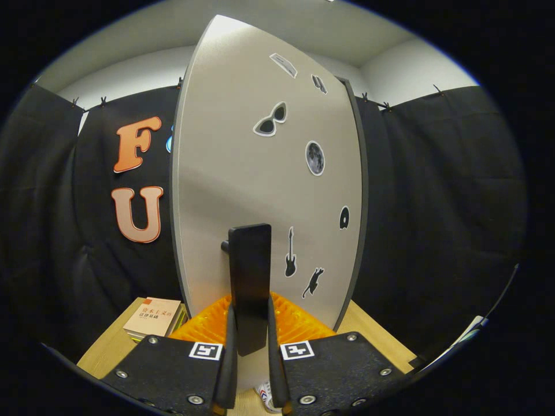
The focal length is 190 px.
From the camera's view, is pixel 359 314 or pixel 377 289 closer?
pixel 359 314

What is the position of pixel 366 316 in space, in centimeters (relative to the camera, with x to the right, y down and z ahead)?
(40.3, 52.1, 62.0)

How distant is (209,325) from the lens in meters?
0.085

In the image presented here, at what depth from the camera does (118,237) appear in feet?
2.073

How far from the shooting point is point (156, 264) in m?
0.678

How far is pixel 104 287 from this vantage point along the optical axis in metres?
0.574

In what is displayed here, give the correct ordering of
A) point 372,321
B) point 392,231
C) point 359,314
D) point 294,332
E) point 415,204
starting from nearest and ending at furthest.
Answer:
1. point 294,332
2. point 372,321
3. point 359,314
4. point 415,204
5. point 392,231

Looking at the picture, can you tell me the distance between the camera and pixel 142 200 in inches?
25.47

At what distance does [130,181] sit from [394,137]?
1.417m

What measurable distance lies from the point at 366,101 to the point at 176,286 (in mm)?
1579

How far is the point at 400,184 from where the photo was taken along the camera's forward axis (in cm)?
90.6

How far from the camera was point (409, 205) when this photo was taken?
0.866 meters

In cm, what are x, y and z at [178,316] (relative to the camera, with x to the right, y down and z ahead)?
(-33.7, 44.2, 49.6)

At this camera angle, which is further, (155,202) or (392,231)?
(392,231)

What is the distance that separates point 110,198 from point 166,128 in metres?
0.451

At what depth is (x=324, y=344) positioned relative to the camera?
0.204ft

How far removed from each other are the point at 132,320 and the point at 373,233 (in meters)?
1.180

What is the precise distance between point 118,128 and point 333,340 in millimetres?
1096

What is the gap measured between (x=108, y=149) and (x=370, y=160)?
1.348 meters

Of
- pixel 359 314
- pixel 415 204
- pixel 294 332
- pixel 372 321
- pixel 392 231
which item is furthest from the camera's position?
pixel 392 231

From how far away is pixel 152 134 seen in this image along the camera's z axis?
64.8cm

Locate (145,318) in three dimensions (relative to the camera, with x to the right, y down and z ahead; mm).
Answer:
(-430, 428, 409)

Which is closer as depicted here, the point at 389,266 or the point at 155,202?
the point at 155,202
